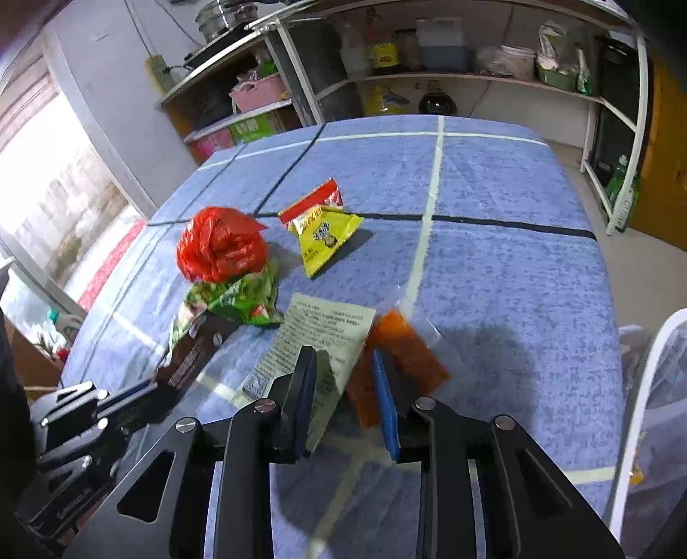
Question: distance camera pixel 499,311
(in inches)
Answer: Close to 4.9 inches.

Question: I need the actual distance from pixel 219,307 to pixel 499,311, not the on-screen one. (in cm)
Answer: Close to 15.3 centimetres.

